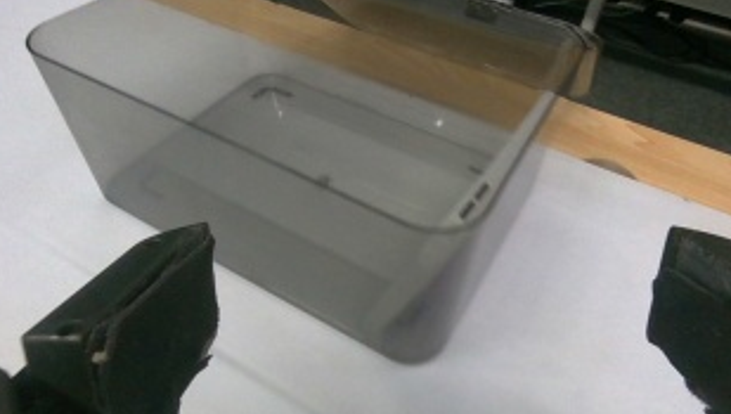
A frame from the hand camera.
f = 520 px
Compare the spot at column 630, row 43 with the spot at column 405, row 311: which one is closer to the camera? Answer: the spot at column 405, row 311
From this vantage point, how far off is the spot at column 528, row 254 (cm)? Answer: ~29cm
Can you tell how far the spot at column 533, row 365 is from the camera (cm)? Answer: ~24cm
